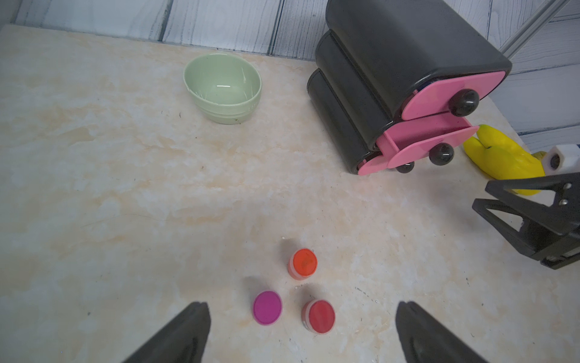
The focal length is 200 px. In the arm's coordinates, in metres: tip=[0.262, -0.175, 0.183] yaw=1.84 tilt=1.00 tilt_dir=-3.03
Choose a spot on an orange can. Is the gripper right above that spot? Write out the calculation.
Orange can: pixel (303, 263)
Spot straight below the gripper: (264, 309)
Error right in the picture ≈ 0.043 m
Error up in the picture ≈ 0.045 m
Picture right, in the arm's axes = (cos(yaw), sin(yaw)) = (cos(1.84), sin(1.84)) = (-0.266, 0.964)
Picture up, in the arm's axes = (-sin(yaw), cos(yaw)) = (-0.964, -0.266)
Move = error right * picture right + error up * picture up = 0.043 * (-0.266, 0.964) + 0.045 * (-0.964, -0.266) = (-0.055, 0.029) m
Goal = tip + move = (0.262, -0.175) + (-0.055, 0.029) = (0.207, -0.146) m
Length of the move = sqrt((-0.055)^2 + 0.029^2) = 0.062 m
Lined up (within 0.02 m)? 0.062 >= 0.02, so no
